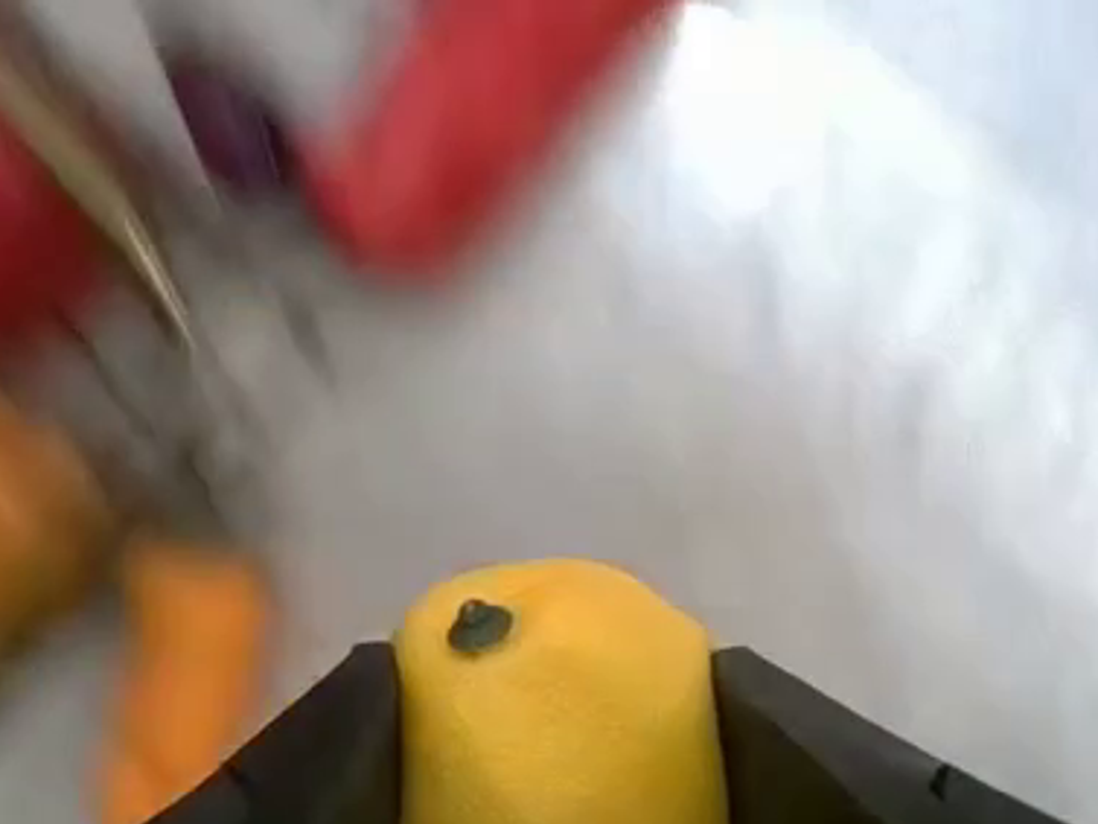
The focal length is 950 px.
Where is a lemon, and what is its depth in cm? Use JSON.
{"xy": [554, 764], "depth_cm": 9.0}
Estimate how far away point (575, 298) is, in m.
0.224
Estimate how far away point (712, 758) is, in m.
0.094
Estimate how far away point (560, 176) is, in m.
0.219
